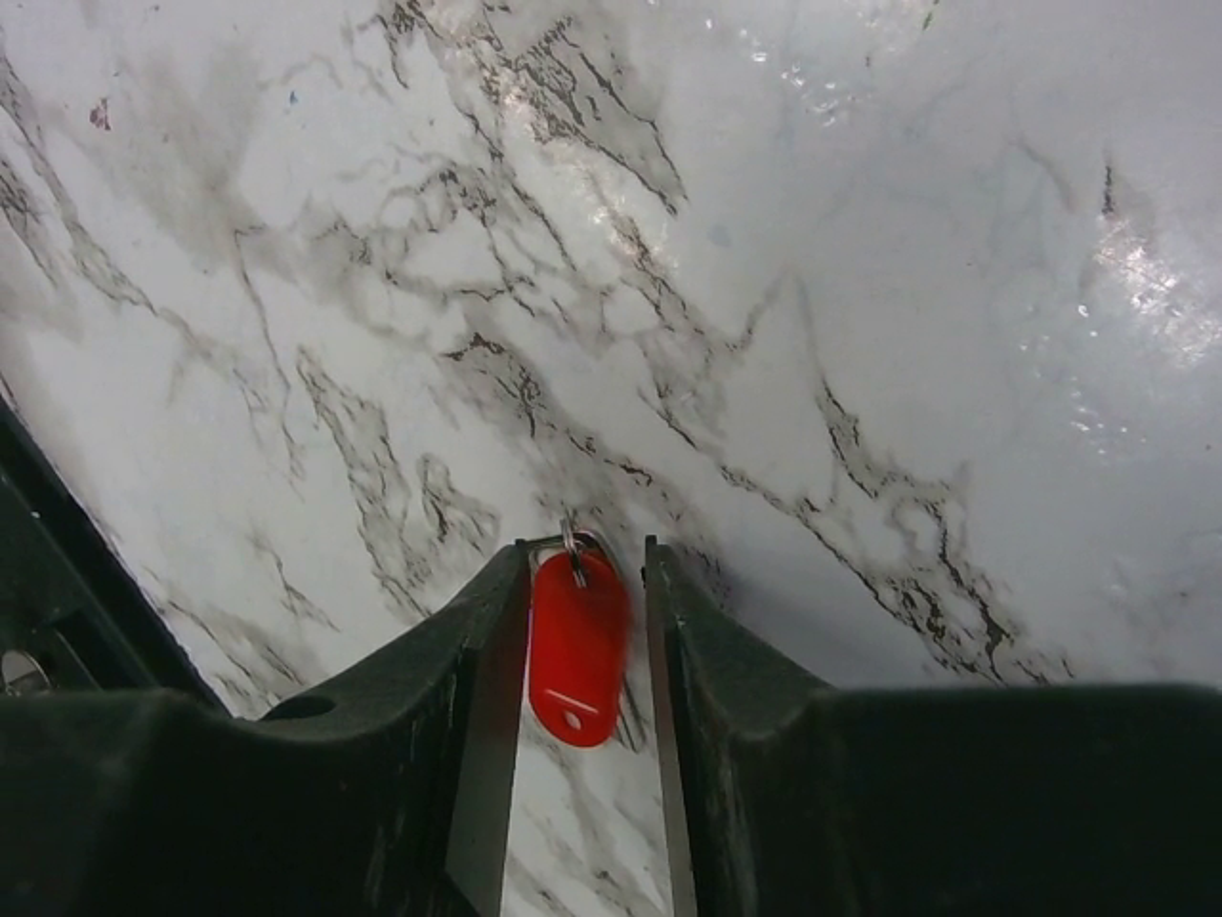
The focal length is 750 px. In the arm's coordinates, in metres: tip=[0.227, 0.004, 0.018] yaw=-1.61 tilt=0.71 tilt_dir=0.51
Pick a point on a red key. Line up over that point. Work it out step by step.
Red key: pixel (579, 625)
Going straight down, the gripper lands at: (605, 545)
Gap right in the picture: about -0.002 m
Gap up in the picture: about -0.016 m
Picture right, in the arm's axes = (cos(yaw), sin(yaw)) = (cos(-1.61), sin(-1.61)) = (-0.039, -0.999)
Picture up, in the arm's axes = (-sin(yaw), cos(yaw)) = (0.999, -0.039)
Move = gap right * picture right + gap up * picture up = -0.002 * (-0.039, -0.999) + (-0.016) * (0.999, -0.039) = (-0.016, 0.003) m
New position = tip + move = (0.227, 0.004) + (-0.016, 0.003) = (0.211, 0.007) m
Length of the move = sqrt((-0.016)^2 + 0.003^2) = 0.016 m
Lined up before moving (within 0.02 m)? 0.016 < 0.02, so yes
